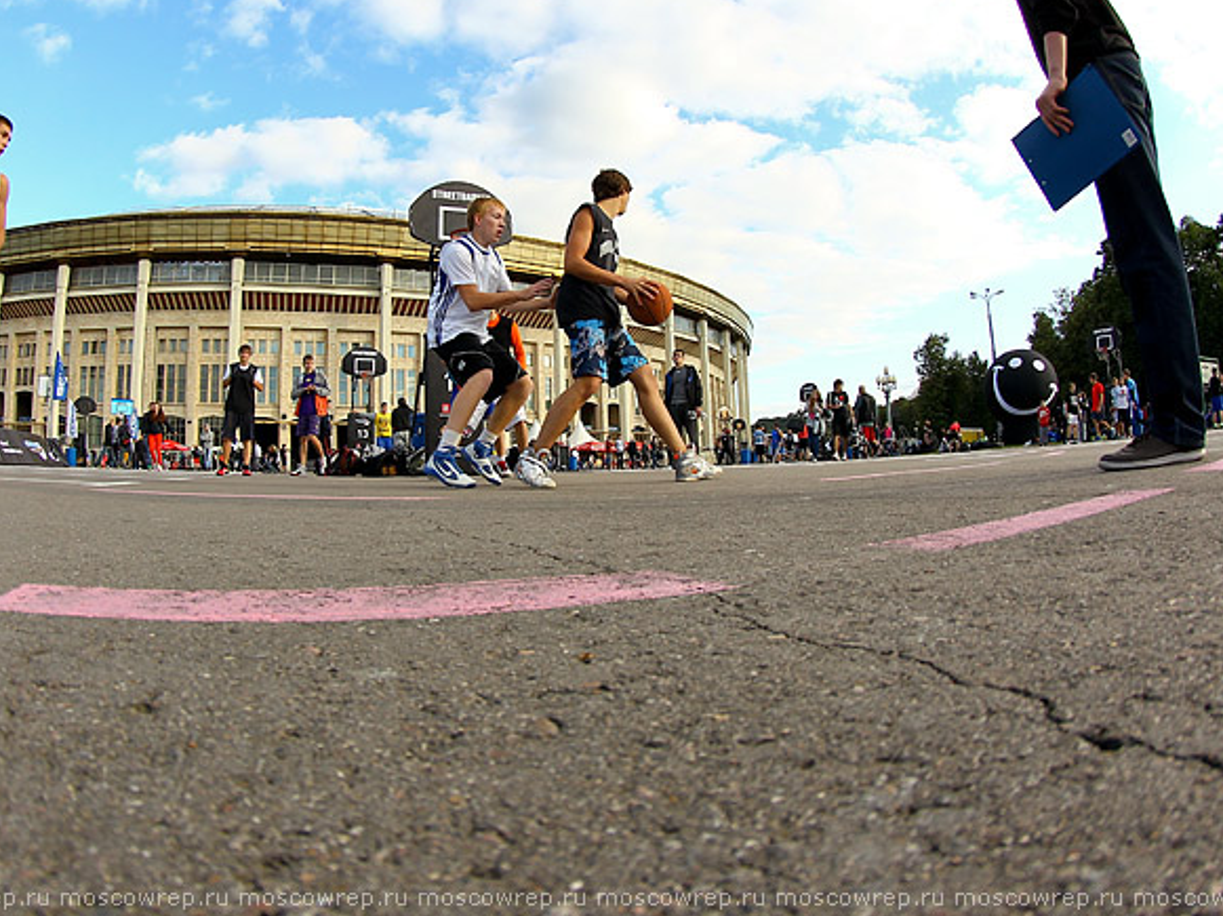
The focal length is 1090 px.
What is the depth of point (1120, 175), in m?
2.72
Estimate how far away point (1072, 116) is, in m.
2.69
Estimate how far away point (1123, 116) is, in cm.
263.0
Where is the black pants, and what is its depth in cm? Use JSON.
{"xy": [1152, 268], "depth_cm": 267.5}
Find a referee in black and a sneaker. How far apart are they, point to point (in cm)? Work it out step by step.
Referee in black: at (1129, 182), depth: about 270.9 cm
Sneaker: at (1150, 455), depth: about 271.4 cm
Difference in the image plane: about 68.6 cm
Depth difference = 271.4 - 270.9 = 0.5 cm
Straight-line distance = sqrt(difference in the image plane^2 + depth difference^2) = sqrt(68.6^2 + 0.5^2) = 68.6 cm
